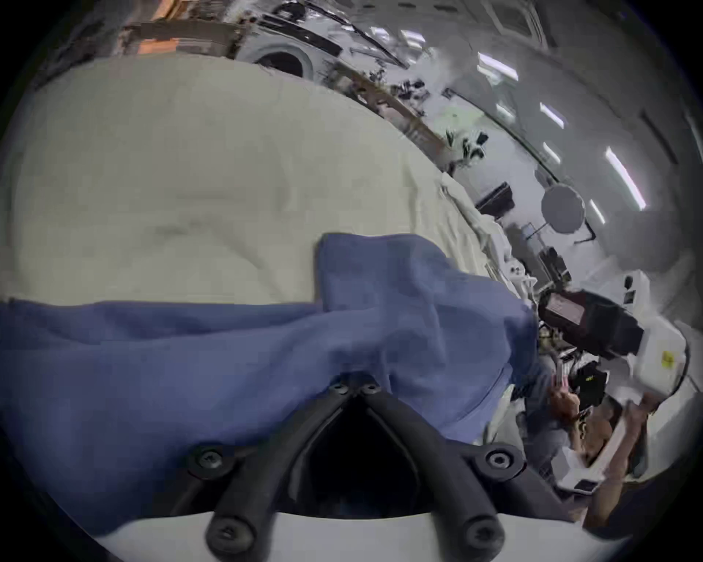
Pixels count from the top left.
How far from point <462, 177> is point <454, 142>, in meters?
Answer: My estimate is 0.85m.
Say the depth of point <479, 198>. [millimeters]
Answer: I'd say 3868mm.
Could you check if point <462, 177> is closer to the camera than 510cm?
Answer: Yes.
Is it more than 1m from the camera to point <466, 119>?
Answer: Yes.
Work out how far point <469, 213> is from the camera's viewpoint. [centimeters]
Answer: Around 49cm.
